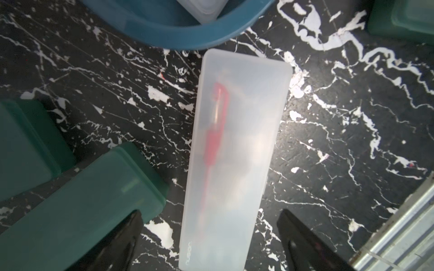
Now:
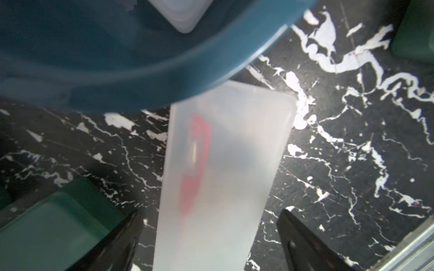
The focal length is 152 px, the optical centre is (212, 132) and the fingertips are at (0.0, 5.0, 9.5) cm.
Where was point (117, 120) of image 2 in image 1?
[157, 95]
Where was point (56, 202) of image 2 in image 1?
[117, 152]
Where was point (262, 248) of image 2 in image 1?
[273, 207]
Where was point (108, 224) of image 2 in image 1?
[150, 176]
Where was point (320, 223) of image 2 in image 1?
[323, 183]
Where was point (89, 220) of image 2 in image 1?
[138, 170]
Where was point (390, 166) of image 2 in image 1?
[381, 129]
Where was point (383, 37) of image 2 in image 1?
[359, 20]
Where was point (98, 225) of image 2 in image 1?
[144, 175]
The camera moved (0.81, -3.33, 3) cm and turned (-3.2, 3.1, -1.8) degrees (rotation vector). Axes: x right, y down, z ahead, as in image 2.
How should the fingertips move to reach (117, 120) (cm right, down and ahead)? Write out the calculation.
Match in image 1: (157, 95)
Lens distortion: small
Without the rotation = (157, 95) rotated by (3.2, -3.1, 1.8) degrees = (148, 83)
Shift in y = 83 - 120 = -37 px
Pixels from centre = 83 - 132 = -49 px
Depth = (focal length * move down - pixels from centre * move ahead) / shift = (152 * (-3.33) - (-49) * 3) / (-37) = (-506.16 - (-147)) / (-37) = -359.16 / (-37) = 9.7 cm
Right of the camera = (x - centre x) * depth / focal length = (117 - 212) * 9.7 / 152 = -6.1 cm
Down from the camera = (y - centre y) * depth / focal length = (120 - 132) * 9.7 / 152 = -0.8 cm
Offset = (right, down, depth) - fingertips = (-6.1, -0.8, 9.7) - (0.0, 5.0, 9.5) = (-6.1, -5.8, 0.2) cm
Between the fingers? no
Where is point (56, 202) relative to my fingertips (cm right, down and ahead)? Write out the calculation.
Match in image 1: (117, 152)
Lens distortion: small
Without the rotation = (117, 152) rotated by (3.2, -3.1, 1.8) degrees = (105, 141)
Shift in y = 141 - 202 = -61 px
Pixels from centre = 141 - 132 = 9 px
Depth = (focal length * move down - pixels from centre * move ahead) / shift = (152 * (-3.33) - 9 * 3) / (-61) = (-506.16 - 27) / (-61) = -533.16 / (-61) = 8.7 cm
Right of the camera ≈ -9.0 cm
Down from the camera ≈ 3.8 cm
Offset = (right, down, depth) - fingertips = (-9.0, 3.8, 8.7) - (0.0, 5.0, 9.5) = (-9.0, -1.2, -0.8) cm
Between the fingers? no
